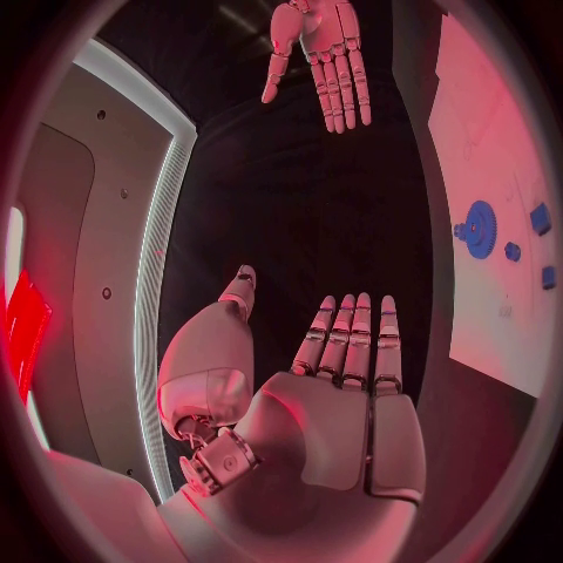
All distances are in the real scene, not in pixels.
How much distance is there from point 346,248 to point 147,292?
1.343 m

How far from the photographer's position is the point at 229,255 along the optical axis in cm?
83.5

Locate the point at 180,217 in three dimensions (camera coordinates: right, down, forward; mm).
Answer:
(-845, -422, 1098)

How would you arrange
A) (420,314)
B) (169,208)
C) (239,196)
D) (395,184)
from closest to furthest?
(420,314) → (395,184) → (239,196) → (169,208)

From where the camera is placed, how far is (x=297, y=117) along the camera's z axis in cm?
77.5

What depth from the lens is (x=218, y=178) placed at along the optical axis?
38.00 inches

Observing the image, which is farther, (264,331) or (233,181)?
(233,181)

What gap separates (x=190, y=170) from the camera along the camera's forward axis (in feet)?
3.796

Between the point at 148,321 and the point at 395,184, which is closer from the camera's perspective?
the point at 395,184

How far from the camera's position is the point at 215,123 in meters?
1.126

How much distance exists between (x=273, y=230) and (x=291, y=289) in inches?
9.61

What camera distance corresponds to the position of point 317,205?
0.677 m

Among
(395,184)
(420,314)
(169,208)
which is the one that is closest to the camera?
(420,314)

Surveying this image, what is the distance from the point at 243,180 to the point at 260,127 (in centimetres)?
35.8

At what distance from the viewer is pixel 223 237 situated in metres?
0.870

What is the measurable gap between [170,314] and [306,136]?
1298 mm

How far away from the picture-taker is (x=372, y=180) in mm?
588

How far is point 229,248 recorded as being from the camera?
84.2cm

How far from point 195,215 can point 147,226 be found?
16.42 inches

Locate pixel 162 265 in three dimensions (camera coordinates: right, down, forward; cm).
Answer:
(-97.1, -10.7, 105.7)

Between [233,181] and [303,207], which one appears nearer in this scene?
[303,207]

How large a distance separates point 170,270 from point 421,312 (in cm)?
150.0

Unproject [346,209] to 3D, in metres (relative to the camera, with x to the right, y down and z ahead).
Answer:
(0.266, -0.249, 0.624)
